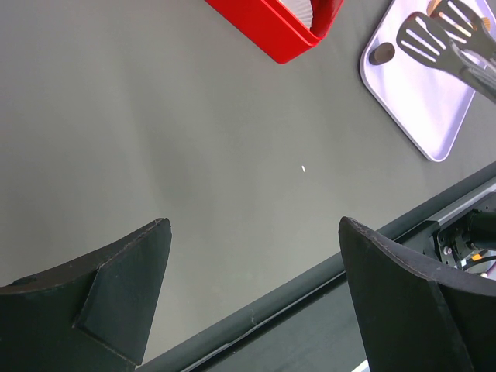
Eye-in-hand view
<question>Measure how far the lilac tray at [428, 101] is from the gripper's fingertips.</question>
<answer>440mm</answer>
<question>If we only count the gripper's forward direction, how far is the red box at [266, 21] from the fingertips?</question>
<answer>224mm</answer>
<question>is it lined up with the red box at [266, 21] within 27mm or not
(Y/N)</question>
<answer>Y</answer>
